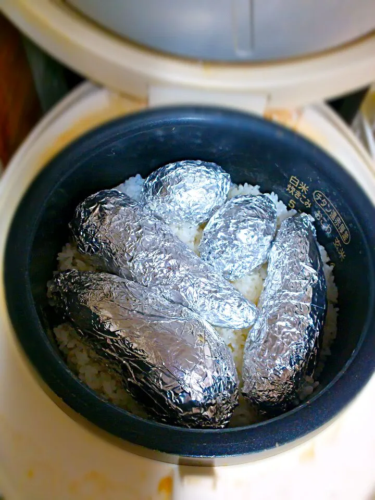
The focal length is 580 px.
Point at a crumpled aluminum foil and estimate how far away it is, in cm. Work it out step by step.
Pixel: (286, 320)
Endpoints: (269, 415), (304, 213)
Span in the image = sqrt((304 - 269)^2 + (415 - 213)^2) = 205 px
Real span: about 12.8 cm
Distance = focal length * real span / span in the image = 580 * 12.8 / 205 = 36.2 cm
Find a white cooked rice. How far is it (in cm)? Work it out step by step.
Pixel: (230, 336)
Endpoints: (58, 338), (335, 288)
Span in the image = sqrt((335 - 58)^2 + (338 - 288)^2) = 281 px
Real span: about 18.6 cm
Distance = focal length * real span / span in the image = 580 * 18.6 / 281 = 38.4 cm
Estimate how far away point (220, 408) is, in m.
0.339
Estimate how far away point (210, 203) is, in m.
0.410
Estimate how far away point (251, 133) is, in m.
0.383
